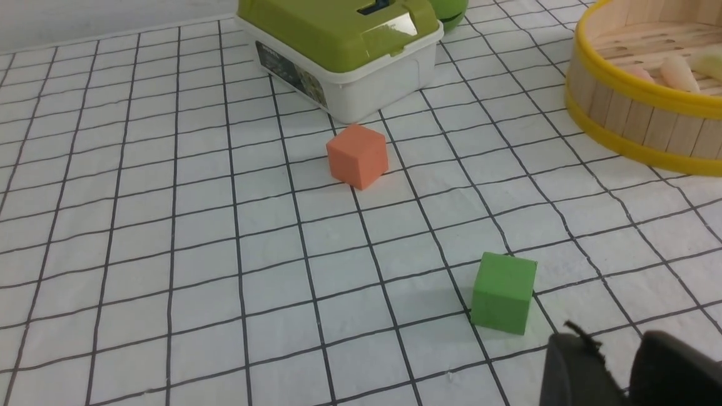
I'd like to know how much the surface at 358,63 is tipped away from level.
78°
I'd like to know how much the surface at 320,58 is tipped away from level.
76°
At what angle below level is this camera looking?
41°
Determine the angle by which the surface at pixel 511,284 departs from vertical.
89°
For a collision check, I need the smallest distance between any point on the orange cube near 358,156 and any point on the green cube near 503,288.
13.7cm
